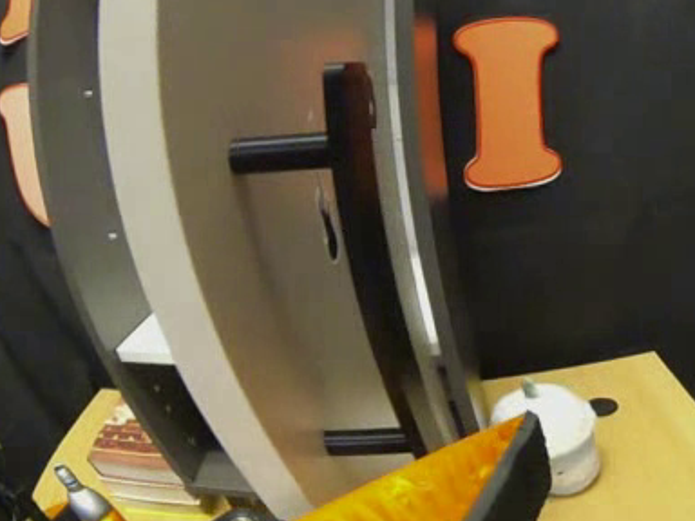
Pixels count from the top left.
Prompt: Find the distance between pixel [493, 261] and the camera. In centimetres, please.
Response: About 26cm

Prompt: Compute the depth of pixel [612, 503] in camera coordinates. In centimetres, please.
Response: About 17cm

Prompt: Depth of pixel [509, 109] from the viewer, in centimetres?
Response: About 23cm

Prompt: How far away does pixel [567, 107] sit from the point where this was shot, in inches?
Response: About 9in

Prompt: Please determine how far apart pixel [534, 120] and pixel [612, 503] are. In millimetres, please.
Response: About 175mm

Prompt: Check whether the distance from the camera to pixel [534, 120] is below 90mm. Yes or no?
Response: No

